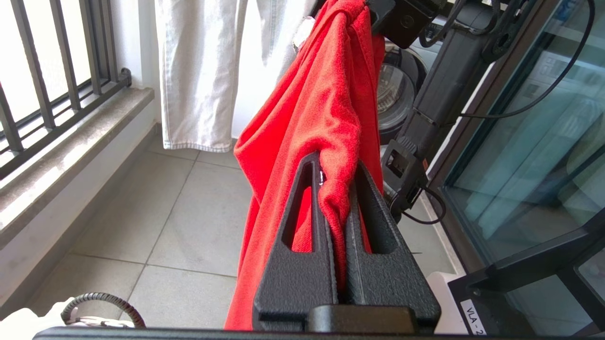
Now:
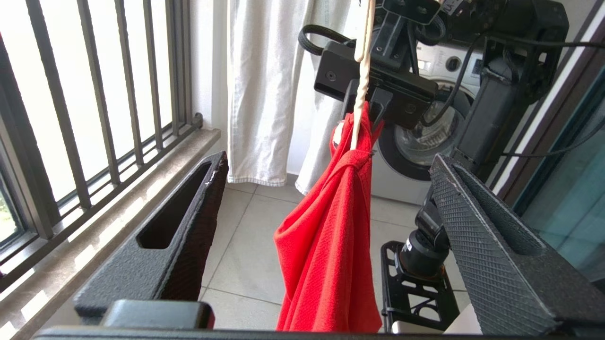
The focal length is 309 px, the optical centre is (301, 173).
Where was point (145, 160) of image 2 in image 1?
[57, 123]
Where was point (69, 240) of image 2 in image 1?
out of view
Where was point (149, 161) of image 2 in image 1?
[62, 124]
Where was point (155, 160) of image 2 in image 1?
[71, 123]
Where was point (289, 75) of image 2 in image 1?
[231, 23]
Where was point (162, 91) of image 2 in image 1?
[75, 39]
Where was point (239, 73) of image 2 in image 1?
[170, 18]
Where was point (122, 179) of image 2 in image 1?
[25, 146]
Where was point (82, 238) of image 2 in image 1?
out of view
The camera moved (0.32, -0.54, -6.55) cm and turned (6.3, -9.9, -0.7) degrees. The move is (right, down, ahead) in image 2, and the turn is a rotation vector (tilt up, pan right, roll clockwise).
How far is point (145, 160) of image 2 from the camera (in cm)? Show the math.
In image 1: (57, 123)
Lens distortion: small
Without the rotation = (57, 123) rotated by (-6.3, 9.9, 0.7) degrees = (136, 159)
Shift in x = 136 - 145 = -9 px, too small to triangulate
Depth by eye ≈ 113.8 cm
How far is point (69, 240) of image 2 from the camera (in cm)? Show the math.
In image 1: out of view, so can't triangulate
Depth by eye ≈ 86.0 cm
